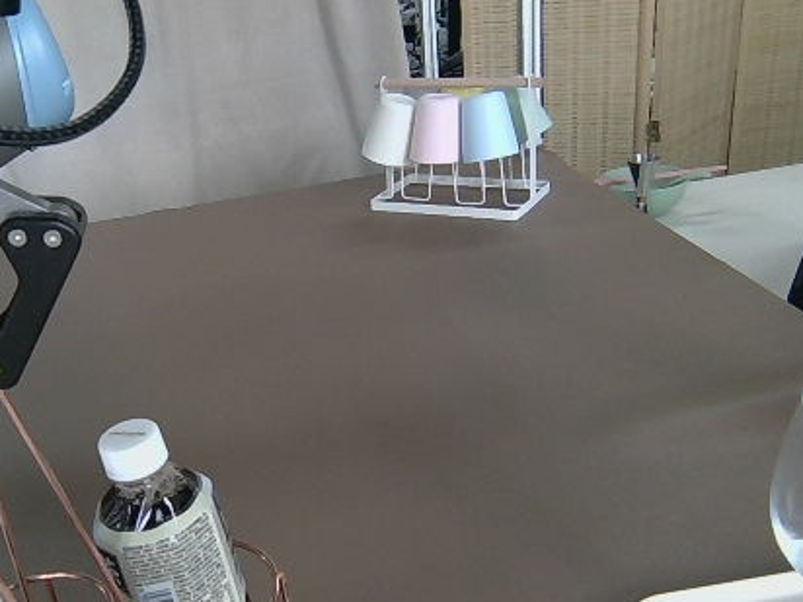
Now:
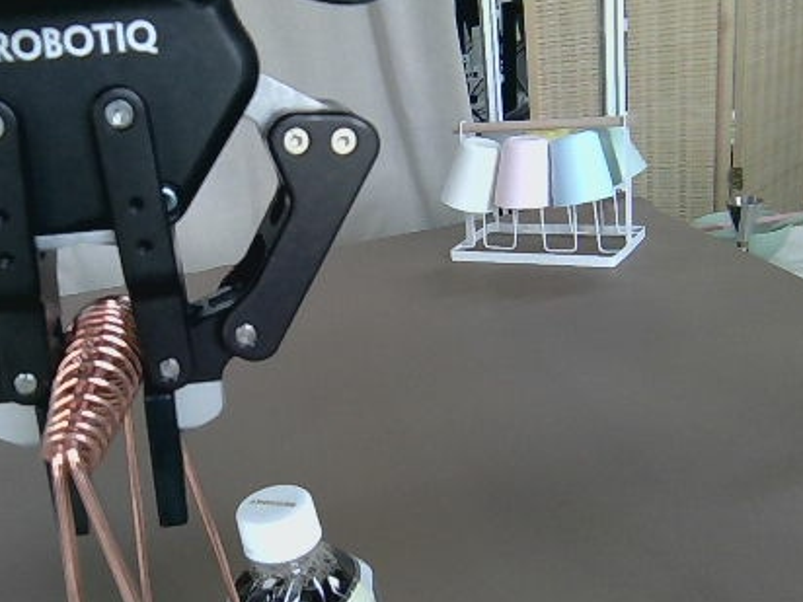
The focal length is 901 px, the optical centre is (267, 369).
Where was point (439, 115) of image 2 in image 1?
[375, 63]
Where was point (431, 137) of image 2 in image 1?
[367, 84]
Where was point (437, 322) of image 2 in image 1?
[349, 270]
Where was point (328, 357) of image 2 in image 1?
[246, 301]
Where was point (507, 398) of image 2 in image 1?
[400, 342]
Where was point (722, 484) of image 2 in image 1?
[569, 420]
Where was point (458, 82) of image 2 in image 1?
[393, 31]
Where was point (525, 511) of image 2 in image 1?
[399, 442]
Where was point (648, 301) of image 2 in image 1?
[539, 253]
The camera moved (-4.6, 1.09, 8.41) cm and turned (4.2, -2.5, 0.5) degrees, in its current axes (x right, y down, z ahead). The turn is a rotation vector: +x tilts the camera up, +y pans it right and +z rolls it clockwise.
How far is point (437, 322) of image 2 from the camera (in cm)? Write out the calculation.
Match in image 1: (349, 270)
Lens distortion: small
Without the rotation = (349, 270) rotated by (-4.2, 2.5, -0.5) degrees = (388, 335)
Disparity in x = 388 - 437 = -49 px
Pixels from centre = 388 - 267 = 121 px
Depth = (focal length * move right - pixels from centre * move ahead) / disparity = (901 * (-4.6) - 121 * 8.41) / (-49) = (-4144.6 - 1017.61) / (-49) = -5162.21 / (-49) = 105.4 cm
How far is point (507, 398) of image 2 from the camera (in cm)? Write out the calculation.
Match in image 1: (400, 342)
Lens distortion: small
Without the rotation = (400, 342) rotated by (-4.2, 2.5, -0.5) degrees = (441, 407)
Disparity in x = 441 - 507 = -66 px
Pixels from centre = 441 - 267 = 174 px
Depth = (focal length * move right - pixels from centre * move ahead) / disparity = (901 * (-4.6) - 174 * 8.41) / (-66) = (-4144.6 - 1463.34) / (-66) = -5607.94 / (-66) = 85.0 cm
